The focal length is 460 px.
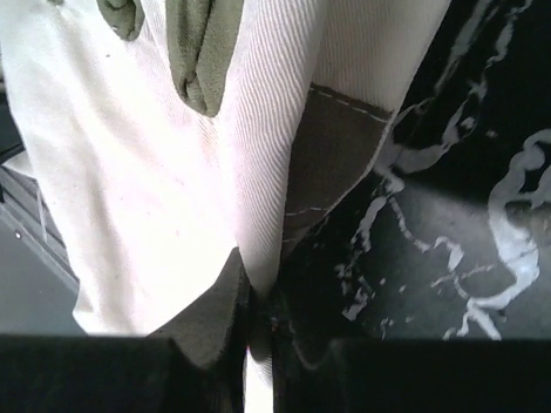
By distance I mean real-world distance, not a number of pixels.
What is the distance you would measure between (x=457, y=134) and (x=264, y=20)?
0.08 m

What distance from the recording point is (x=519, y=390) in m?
0.03

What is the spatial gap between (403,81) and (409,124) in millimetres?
35

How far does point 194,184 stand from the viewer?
148 mm

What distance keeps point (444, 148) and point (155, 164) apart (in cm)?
9.4

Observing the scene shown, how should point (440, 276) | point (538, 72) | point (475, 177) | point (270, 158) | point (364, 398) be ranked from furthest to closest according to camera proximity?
point (440, 276) > point (475, 177) > point (538, 72) > point (270, 158) > point (364, 398)

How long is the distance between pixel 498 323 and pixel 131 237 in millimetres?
139

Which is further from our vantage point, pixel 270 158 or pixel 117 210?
pixel 117 210

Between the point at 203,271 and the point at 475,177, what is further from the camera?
the point at 203,271

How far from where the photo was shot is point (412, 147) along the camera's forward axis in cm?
15.0

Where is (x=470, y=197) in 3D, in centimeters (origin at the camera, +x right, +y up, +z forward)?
(6.2, 0.3, 14.5)

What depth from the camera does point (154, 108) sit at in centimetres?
14.1

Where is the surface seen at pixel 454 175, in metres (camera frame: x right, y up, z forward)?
(0.057, 0.010, 0.145)

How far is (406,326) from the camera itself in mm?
187

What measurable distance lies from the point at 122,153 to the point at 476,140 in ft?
0.38

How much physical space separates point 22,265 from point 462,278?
448 millimetres

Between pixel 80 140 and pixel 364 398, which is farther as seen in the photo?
pixel 80 140

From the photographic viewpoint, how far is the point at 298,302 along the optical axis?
0.315 feet

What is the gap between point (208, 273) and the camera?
0.554 ft

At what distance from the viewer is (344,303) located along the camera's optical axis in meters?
0.20

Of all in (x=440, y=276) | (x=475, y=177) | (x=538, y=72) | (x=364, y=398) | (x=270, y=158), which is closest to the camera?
(x=364, y=398)

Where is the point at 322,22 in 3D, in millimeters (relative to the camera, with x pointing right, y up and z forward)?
(9, 34, 84)

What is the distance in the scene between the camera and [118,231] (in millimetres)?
185
